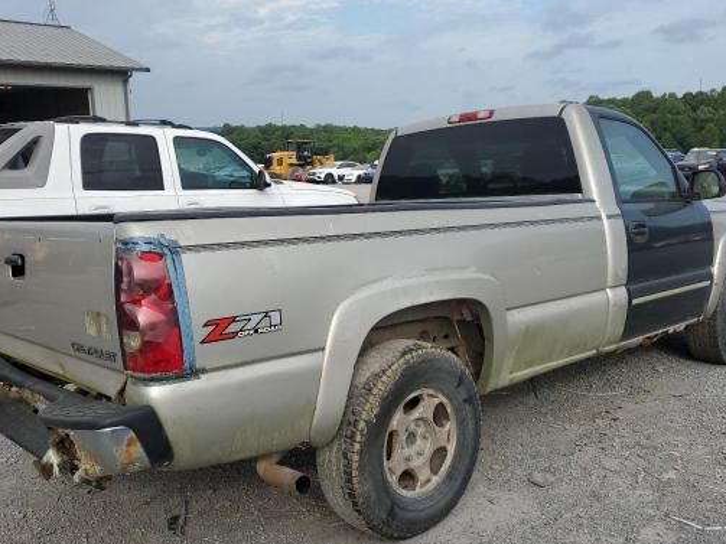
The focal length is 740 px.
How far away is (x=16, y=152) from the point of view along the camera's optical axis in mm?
6613

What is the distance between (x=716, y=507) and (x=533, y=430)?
1178 millimetres

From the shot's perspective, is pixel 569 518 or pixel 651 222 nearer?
pixel 569 518

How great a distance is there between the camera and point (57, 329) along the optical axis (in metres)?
2.79

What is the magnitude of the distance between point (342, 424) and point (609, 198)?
2.26 meters

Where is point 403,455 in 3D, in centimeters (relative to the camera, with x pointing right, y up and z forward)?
(17, -77, 308)

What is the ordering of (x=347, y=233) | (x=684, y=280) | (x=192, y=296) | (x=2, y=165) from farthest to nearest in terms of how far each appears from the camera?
(x=2, y=165)
(x=684, y=280)
(x=347, y=233)
(x=192, y=296)

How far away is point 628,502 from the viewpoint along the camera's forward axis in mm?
3372

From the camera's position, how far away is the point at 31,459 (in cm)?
406

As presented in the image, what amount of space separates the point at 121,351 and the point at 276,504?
139 cm

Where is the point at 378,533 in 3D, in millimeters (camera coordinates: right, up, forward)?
(65, -1059, 2984)

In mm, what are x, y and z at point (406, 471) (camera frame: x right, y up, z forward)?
(184, -845, 3127)

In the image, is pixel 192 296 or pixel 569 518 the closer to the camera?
pixel 192 296

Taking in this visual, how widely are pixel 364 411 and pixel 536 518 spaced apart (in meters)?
1.03

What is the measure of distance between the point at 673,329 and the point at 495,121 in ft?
5.86

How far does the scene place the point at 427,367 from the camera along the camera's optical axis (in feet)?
10.1

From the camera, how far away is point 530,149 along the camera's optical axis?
4526 millimetres

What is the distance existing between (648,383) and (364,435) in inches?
120

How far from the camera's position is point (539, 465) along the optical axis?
12.6ft

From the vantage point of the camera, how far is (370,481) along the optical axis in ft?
9.46

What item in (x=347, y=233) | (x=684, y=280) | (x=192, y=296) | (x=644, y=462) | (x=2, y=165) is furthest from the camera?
(x=2, y=165)

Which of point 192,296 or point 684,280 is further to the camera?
point 684,280

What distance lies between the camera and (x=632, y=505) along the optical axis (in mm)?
3342
